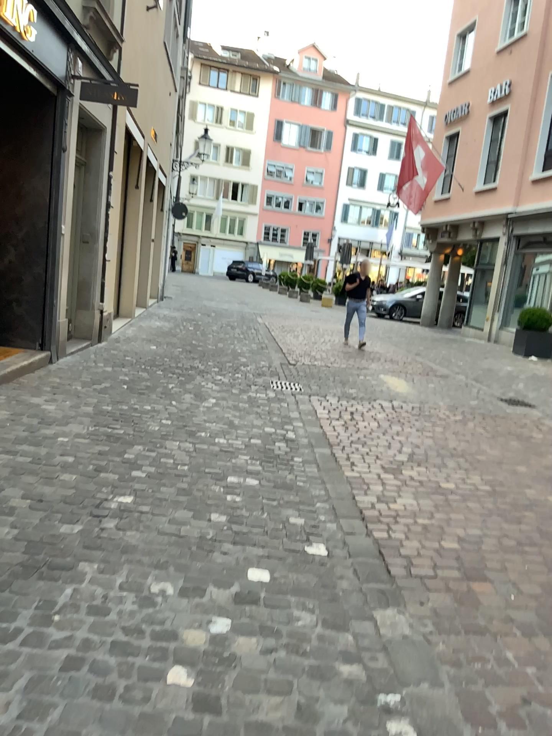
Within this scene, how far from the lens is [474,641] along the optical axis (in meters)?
2.29

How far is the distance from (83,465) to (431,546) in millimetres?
1975

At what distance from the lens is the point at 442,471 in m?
4.33

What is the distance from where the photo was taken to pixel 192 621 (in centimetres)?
220

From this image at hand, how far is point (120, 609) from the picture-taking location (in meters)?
2.19

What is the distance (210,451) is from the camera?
418 cm

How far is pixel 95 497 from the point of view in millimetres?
3125

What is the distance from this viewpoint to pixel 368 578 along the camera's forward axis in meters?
2.75

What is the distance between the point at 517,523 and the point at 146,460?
2189mm

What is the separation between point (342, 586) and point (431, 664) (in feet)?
1.90

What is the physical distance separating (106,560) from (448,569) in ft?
5.11

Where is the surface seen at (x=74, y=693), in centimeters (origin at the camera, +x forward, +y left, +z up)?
(175, 57, -95)

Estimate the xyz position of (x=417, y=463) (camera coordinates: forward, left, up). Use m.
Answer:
(4.52, -1.05, -0.76)

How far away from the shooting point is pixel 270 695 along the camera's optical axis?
189 centimetres

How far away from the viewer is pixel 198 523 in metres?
3.04

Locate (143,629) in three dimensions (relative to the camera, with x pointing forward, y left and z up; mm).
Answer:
(2100, 450, -925)

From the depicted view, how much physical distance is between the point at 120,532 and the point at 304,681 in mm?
1174
